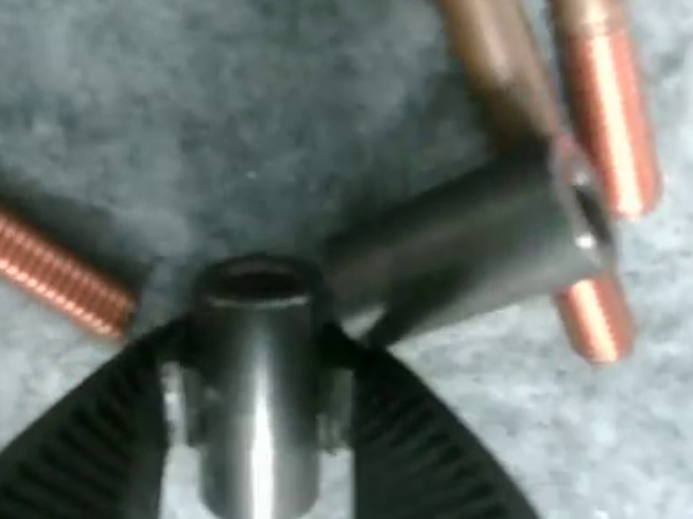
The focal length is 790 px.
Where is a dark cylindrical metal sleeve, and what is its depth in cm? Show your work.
Position in the image: (256, 322)
Opposite edges: (203, 393), (320, 393)
Apparent size = 320 − 203 = 117 px
Real size ≈ 1.6 cm
Depth = focal length × real size / apparent size = 790 × 1.6 / 117 = 10.8 cm
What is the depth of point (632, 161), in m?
0.103
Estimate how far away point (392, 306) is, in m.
0.104
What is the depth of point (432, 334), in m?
0.117
